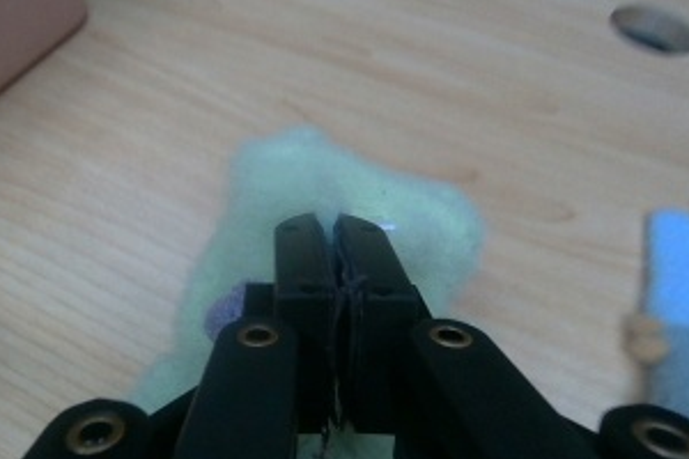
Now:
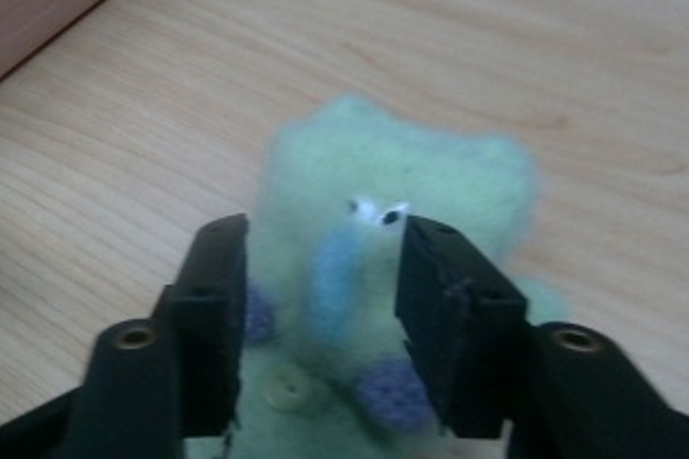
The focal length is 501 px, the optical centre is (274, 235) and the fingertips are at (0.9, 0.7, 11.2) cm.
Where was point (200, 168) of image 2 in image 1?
[154, 225]
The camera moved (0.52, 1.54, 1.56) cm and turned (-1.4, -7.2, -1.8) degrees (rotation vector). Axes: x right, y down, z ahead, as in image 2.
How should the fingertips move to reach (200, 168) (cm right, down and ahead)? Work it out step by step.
Same point in image 1: (154, 225)
Lens distortion: small
Corrected for the turn = (154, 225) rotated by (1.4, 7.2, 1.8) degrees = (219, 210)
Shift in y = 210 - 168 = 42 px
Pixels from centre = 210 - 235 = -25 px
Depth = (focal length * move down - pixels from centre * move ahead) / shift = (501 * 1.54 - (-25) * 1.56) / 42 = (771.54 - (-39)) / 42 = 810.54 / 42 = 19.3 cm
Right of the camera = (x - centre x) * depth / focal length = (200 - 274) * 19.3 / 501 = -2.9 cm
Down from the camera = (y - centre y) * depth / focal length = (168 - 235) * 19.3 / 501 = -2.6 cm
From the fingertips = (right, down, depth) - fingertips = (-2.9, -2.6, 19.3) - (0.9, 0.7, 11.2) = (-3.8, -3.3, 8.1) cm
Is that point where the fingertips would close? no
